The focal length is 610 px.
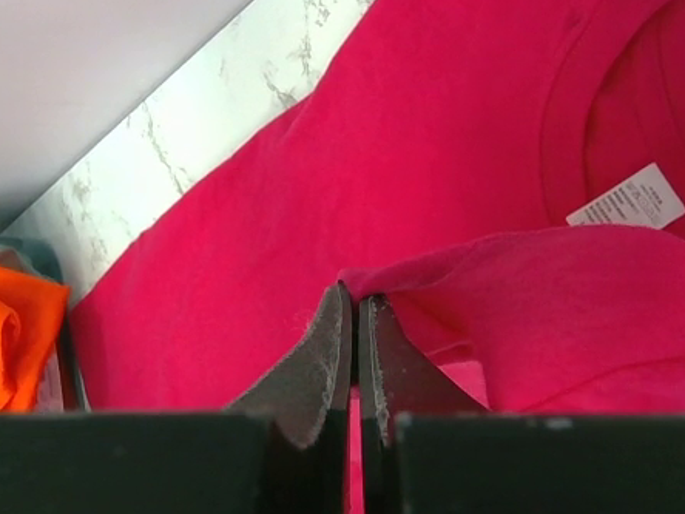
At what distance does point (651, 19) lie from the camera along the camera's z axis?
234 millimetres

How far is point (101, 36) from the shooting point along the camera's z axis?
0.406 m

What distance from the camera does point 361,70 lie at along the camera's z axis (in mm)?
328

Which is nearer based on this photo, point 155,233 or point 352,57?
point 352,57

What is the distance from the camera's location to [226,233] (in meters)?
0.456

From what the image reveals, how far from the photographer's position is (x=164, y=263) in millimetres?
520

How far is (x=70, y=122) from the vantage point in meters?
0.534

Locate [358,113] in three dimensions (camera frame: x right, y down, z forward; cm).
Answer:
(0.9, -8.1, 33.5)

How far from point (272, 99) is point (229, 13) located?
0.075 m

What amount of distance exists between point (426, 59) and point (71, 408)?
0.568m

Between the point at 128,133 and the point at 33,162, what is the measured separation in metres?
0.134

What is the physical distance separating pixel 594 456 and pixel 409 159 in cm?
29.4

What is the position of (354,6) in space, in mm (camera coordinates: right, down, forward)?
(7, -148, 347)

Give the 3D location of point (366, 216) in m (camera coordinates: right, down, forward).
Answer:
(0.014, -0.024, 0.348)

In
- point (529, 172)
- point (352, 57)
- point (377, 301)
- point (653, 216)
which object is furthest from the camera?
point (352, 57)

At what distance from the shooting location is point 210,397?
503 mm

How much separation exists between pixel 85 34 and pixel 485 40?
0.272 metres

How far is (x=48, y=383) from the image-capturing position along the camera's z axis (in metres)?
0.642

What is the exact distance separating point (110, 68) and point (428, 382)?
44.3cm

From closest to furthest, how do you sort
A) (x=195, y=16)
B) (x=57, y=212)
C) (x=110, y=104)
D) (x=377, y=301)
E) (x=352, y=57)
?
(x=377, y=301) → (x=352, y=57) → (x=195, y=16) → (x=110, y=104) → (x=57, y=212)

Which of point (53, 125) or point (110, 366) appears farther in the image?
point (110, 366)

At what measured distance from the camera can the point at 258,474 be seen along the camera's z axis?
0.037m

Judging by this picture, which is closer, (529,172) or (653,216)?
(653,216)
